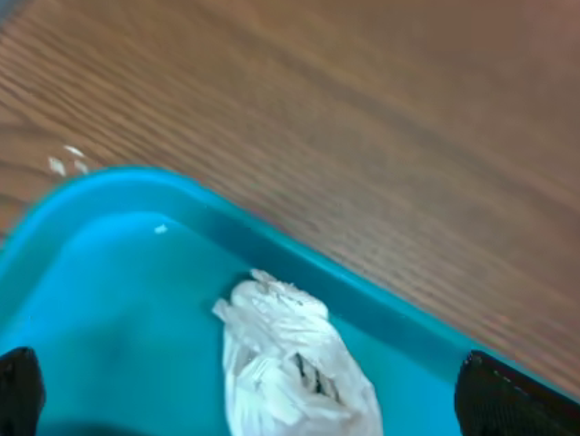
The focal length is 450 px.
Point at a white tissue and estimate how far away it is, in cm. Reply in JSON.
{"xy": [303, 413], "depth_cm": 14.7}
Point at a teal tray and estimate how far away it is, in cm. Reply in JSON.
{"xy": [120, 260], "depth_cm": 18.2}
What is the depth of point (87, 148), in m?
0.193
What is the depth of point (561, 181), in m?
0.201
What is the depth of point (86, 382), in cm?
17.1
